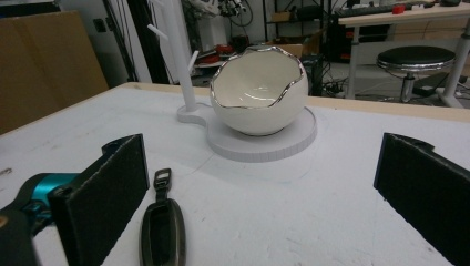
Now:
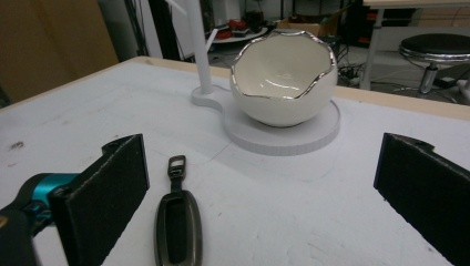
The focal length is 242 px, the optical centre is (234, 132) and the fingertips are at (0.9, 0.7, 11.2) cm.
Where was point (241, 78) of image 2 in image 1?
[221, 93]
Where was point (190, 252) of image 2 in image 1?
[173, 254]
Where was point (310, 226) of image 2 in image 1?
[289, 223]
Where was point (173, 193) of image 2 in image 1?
[158, 202]
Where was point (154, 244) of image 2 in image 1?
[139, 251]
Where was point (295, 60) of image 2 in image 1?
[270, 73]
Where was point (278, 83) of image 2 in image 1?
[256, 96]
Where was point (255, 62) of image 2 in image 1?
[233, 78]
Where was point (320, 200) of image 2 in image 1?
[298, 198]
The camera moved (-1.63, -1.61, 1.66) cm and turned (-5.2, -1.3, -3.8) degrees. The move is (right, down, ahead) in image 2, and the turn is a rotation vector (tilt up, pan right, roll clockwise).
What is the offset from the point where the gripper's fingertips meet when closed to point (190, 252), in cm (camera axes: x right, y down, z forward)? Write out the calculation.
In image 1: (173, 254)
Lens distortion: small
Corrected for the turn = (173, 254) rotated by (5.2, 1.3, 3.8) degrees = (174, 223)
Parallax in y = 223 - 252 = -29 px
Pixels from centre = 223 - 132 = 91 px
Depth = (focal length × move down - pixels from centre × move ahead) / parallax = (242 × (-1.61) - 91 × 1.66) / (-29) = (-389.62 - 151.06) / (-29) = -540.68 / (-29) = 18.6 cm
Right of the camera = (x - centre x) × depth / focal length = (190 - 234) × 18.6 / 242 = -3.4 cm
Down from the camera = (y - centre y) × depth / focal length = (252 - 132) × 18.6 / 242 = 9.2 cm
From the fingertips = (right, down, depth) - fingertips = (-3.4, 9.2, 18.6) - (0.9, 0.7, 11.2) = (-4.3, 8.5, 7.4) cm
Between the fingers? no
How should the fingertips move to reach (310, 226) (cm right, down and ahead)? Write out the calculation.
In image 1: (289, 223)
Lens distortion: small
Corrected for the turn = (289, 223) rotated by (5.2, 1.3, 3.8) degrees = (288, 203)
Parallax in y = 203 - 226 = -23 px
Pixels from centre = 203 - 132 = 71 px
Depth = (focal length × move down - pixels from centre × move ahead) / parallax = (242 × (-1.61) - 71 × 1.66) / (-23) = (-389.62 - 117.86) / (-23) = -507.48 / (-23) = 22.1 cm
Right of the camera = (x - centre x) × depth / focal length = (310 - 234) × 22.1 / 242 = 6.9 cm
Down from the camera = (y - centre y) × depth / focal length = (226 - 132) × 22.1 / 242 = 8.6 cm
From the fingertips = (right, down, depth) - fingertips = (6.9, 8.6, 22.1) - (0.9, 0.7, 11.2) = (6.0, 7.9, 10.9) cm
Between the fingers? no
